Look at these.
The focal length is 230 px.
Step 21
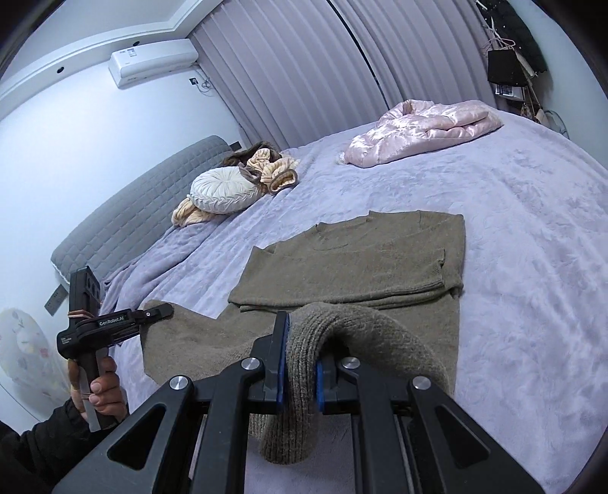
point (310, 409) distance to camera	8cm
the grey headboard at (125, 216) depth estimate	111cm
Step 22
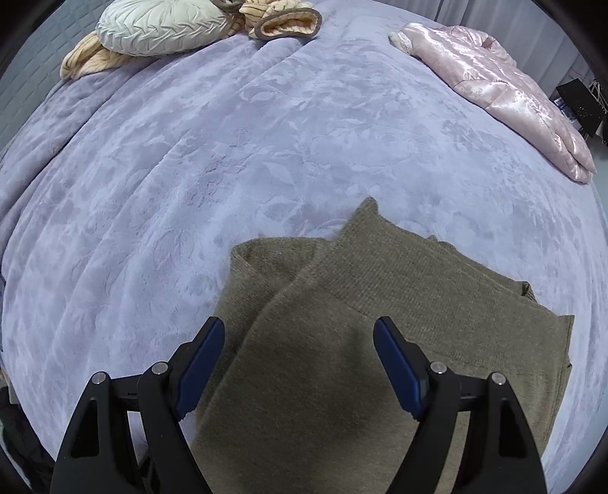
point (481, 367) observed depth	14cm
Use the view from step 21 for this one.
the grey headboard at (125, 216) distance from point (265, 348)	147cm
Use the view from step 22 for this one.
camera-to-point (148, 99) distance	26cm
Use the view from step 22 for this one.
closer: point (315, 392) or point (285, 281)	point (315, 392)
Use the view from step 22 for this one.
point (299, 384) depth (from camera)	14cm
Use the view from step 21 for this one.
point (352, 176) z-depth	70cm
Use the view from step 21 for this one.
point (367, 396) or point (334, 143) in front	point (367, 396)
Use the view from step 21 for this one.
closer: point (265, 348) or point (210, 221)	point (265, 348)
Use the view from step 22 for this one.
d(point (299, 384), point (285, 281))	7cm
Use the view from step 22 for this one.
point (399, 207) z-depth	19cm
